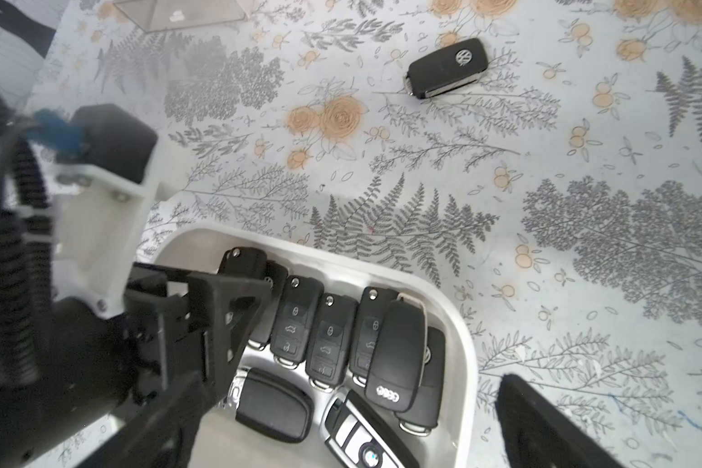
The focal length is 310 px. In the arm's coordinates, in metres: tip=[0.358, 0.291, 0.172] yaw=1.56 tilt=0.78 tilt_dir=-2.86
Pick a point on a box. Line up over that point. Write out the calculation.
Box: pixel (468, 369)
Where the gripper would land: (398, 348)
Error right in the image ≈ 0.041 m
Error up in the image ≈ -0.006 m
Image right, in the arm's axes = (cos(yaw), sin(yaw)) = (cos(1.56), sin(1.56)) = (0.011, 1.000)
Image up, in the arm's axes = (-sin(yaw), cos(yaw)) = (-1.000, 0.011)
Move = error right · image right + error up · image up = 0.041 · (0.011, 1.000) + (-0.006) · (-1.000, 0.011) = (0.006, 0.041) m
New position = tip + move = (0.358, 0.291) + (0.006, 0.041) = (0.364, 0.332) m
Distance to move = √(0.006² + 0.041²) = 0.041 m
Lined up to begin with (within 0.02 m)? 0.041 ≥ 0.02, so no
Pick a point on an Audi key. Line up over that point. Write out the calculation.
Audi key: pixel (393, 359)
Where the gripper would land: (398, 348)
Error right in the image ≈ -0.004 m
Error up in the image ≈ -0.006 m
Image right, in the arm's axes = (cos(yaw), sin(yaw)) = (cos(1.56), sin(1.56)) = (0.011, 1.000)
Image up, in the arm's axes = (-sin(yaw), cos(yaw)) = (-1.000, 0.011)
Move = error right · image right + error up · image up = -0.004 · (0.011, 1.000) + (-0.006) · (-1.000, 0.011) = (0.006, -0.004) m
New position = tip + move = (0.358, 0.291) + (0.006, -0.004) = (0.364, 0.287) m
Distance to move = √(0.006² + (-0.004)²) = 0.007 m
Lined up to begin with (within 0.02 m)? 0.007 < 0.02, so yes
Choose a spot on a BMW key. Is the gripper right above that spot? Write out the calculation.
BMW key: pixel (367, 451)
Where the gripper would land: (398, 348)
Error right in the image ≈ -0.027 m
Error up in the image ≈ -0.066 m
Image right, in the arm's axes = (cos(yaw), sin(yaw)) = (cos(1.56), sin(1.56)) = (0.011, 1.000)
Image up, in the arm's axes = (-sin(yaw), cos(yaw)) = (-1.000, 0.011)
Move = error right · image right + error up · image up = -0.027 · (0.011, 1.000) + (-0.066) · (-1.000, 0.011) = (0.066, -0.028) m
New position = tip + move = (0.358, 0.291) + (0.066, -0.028) = (0.424, 0.263) m
Distance to move = √(0.066² + (-0.028)²) = 0.072 m
Lined up (within 0.02 m)? 0.072 ≥ 0.02, so no
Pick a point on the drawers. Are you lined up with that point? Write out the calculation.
Drawers: pixel (182, 10)
Where the gripper would land: (398, 348)
Error right in the image ≈ -0.233 m
Error up in the image ≈ 0.330 m
Image right, in the arm's axes = (cos(yaw), sin(yaw)) = (cos(1.56), sin(1.56)) = (0.011, 1.000)
Image up, in the arm's axes = (-sin(yaw), cos(yaw)) = (-1.000, 0.011)
Move = error right · image right + error up · image up = -0.233 · (0.011, 1.000) + 0.330 · (-1.000, 0.011) = (-0.333, -0.229) m
New position = tip + move = (0.358, 0.291) + (-0.333, -0.229) = (0.025, 0.062) m
Distance to move = √((-0.333)² + (-0.229)²) = 0.404 m
Lined up (within 0.02 m)? 0.404 ≥ 0.02, so no
